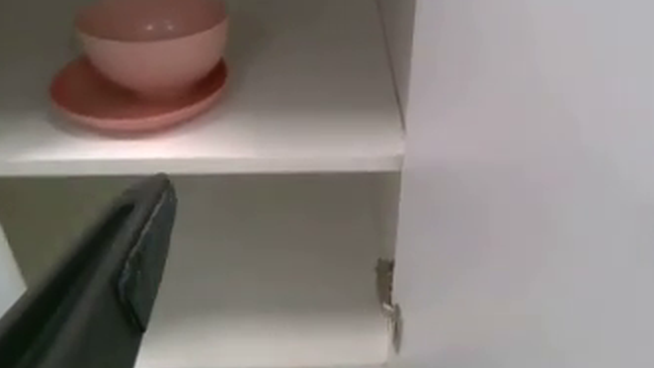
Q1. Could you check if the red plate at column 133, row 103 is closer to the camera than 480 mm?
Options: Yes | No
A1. No

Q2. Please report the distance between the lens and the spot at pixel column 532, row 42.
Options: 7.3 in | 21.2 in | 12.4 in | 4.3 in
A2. 12.4 in

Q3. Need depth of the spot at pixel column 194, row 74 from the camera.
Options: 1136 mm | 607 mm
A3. 607 mm

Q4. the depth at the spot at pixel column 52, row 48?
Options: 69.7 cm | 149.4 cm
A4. 69.7 cm

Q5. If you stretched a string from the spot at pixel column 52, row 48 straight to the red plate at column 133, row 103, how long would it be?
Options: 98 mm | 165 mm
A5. 165 mm

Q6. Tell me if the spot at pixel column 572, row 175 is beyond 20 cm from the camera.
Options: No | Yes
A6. Yes

